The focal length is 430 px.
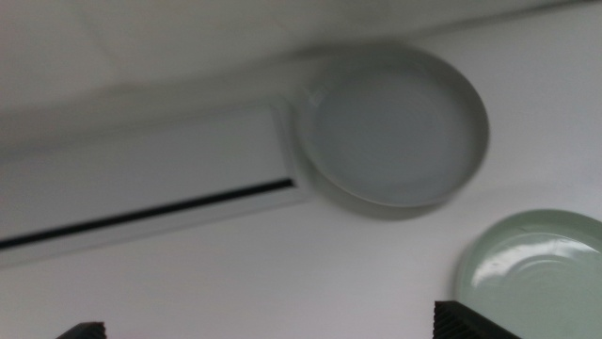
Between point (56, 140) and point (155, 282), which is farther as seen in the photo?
point (56, 140)

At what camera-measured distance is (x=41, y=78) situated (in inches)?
16.53

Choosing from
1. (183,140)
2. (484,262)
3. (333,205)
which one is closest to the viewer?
(484,262)

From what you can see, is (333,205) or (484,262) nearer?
(484,262)

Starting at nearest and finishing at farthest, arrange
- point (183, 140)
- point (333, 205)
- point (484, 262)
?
point (484, 262), point (333, 205), point (183, 140)

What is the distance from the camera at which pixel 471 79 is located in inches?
17.93

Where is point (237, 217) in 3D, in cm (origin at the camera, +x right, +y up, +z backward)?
(-6.2, -4.7, -41.9)

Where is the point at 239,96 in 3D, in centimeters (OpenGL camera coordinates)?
(-6.9, 8.3, -47.8)

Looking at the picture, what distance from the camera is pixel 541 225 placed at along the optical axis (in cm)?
38.6

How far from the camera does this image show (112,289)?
39.9 centimetres

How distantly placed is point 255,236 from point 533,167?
27.5 cm

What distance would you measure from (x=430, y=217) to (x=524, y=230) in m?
0.082

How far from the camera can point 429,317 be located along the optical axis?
0.365m

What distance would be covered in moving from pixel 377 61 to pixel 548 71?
0.580 ft

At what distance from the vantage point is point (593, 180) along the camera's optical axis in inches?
15.63

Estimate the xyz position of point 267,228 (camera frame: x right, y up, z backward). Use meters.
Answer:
(-0.032, -0.056, -0.412)

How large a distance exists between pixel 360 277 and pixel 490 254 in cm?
11.6

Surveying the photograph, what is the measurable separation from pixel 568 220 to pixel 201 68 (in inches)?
15.20

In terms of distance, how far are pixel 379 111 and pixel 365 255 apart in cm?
15.7

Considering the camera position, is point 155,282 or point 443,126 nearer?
point 155,282

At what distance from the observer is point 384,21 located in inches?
18.19

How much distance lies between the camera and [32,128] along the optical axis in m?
0.484

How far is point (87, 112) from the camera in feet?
1.578
